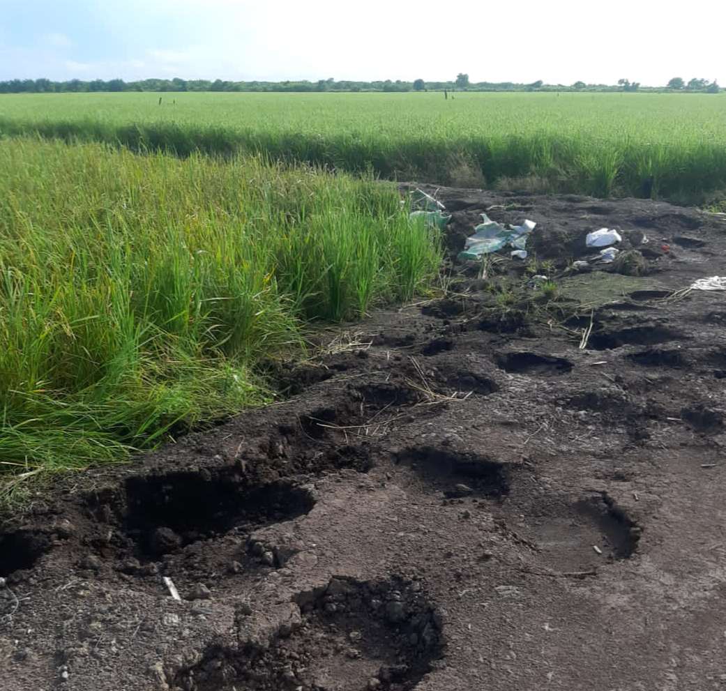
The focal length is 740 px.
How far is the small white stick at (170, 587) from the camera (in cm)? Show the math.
Endpoints: (165, 576), (178, 602)
True size ≈ 8.8 cm
Size in pixels = sqrt((178 - 165)^2 + (602 - 576)^2) = 29 px
Distance from the camera = focal length * true size / size in pixels = 740 * 8.8 / 29 = 224.6 cm
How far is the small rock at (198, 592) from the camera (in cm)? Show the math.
Endpoints: (186, 596), (212, 595)
True size ≈ 7.7 cm
Size in pixels = sqrt((212 - 186)^2 + (596 - 595)^2) = 26 px
Distance from the camera = focal length * true size / size in pixels = 740 * 7.7 / 26 = 219.2 cm
